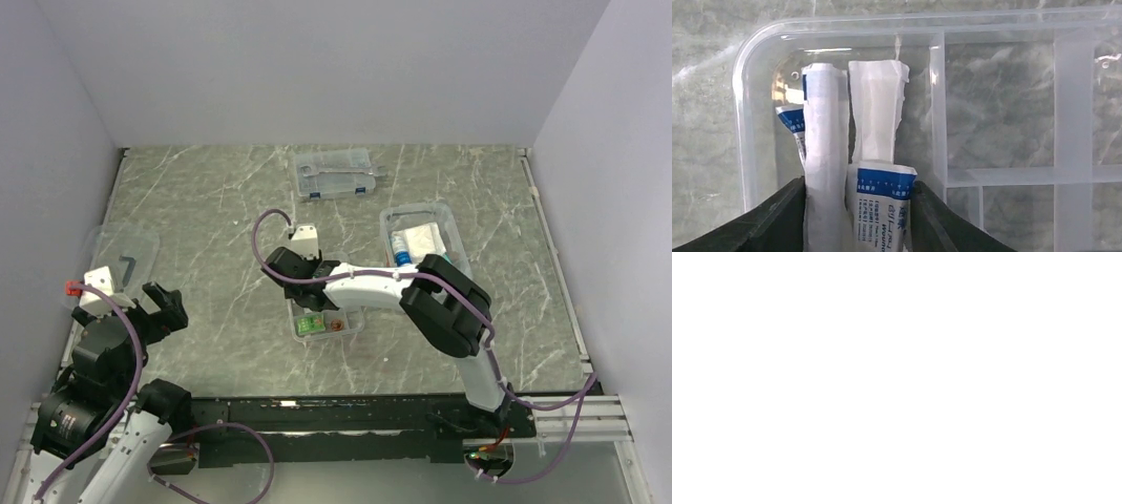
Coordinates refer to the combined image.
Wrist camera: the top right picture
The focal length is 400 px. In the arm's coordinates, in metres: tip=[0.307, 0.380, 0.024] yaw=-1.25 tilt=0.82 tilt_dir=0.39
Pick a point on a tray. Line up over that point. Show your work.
Tray: pixel (1026, 13)
Going straight down, the gripper lands at: (857, 188)
Error right in the picture ≈ 0.066 m
Error up in the picture ≈ 0.069 m
Picture right, in the arm's axes = (cos(yaw), sin(yaw)) = (cos(-1.25), sin(-1.25)) = (0.315, -0.949)
Picture up, in the arm's axes = (-sin(yaw), cos(yaw)) = (0.949, 0.315)
Move = error right × picture right + error up × picture up = 0.066 × (0.315, -0.949) + 0.069 × (0.949, 0.315) = (0.086, -0.041) m
New position = tip + move = (0.307, 0.380) + (0.086, -0.041) = (0.393, 0.339) m
Length of the move = √(0.086² + (-0.041)²) = 0.095 m
Already lined up (within 0.02 m)? 0.095 ≥ 0.02, so no
